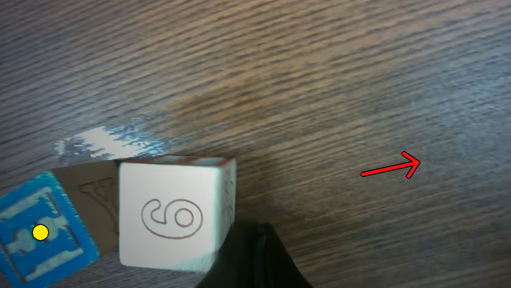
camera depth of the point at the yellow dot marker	7.6 centimeters
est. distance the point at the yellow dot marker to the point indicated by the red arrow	12.8 centimeters
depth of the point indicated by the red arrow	9.6 centimeters
